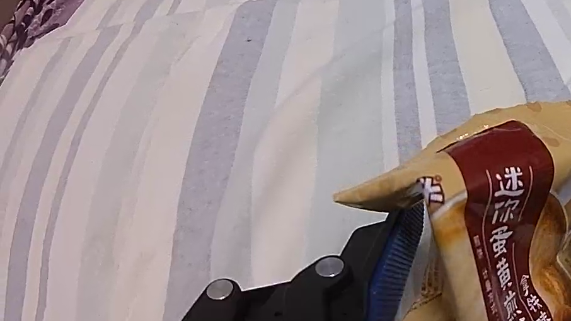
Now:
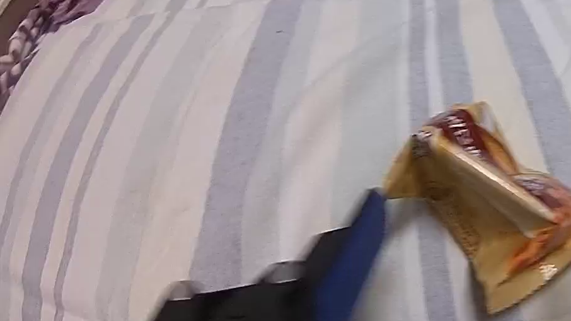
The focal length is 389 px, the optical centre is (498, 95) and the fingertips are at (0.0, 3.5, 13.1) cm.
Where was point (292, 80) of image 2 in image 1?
[263, 98]
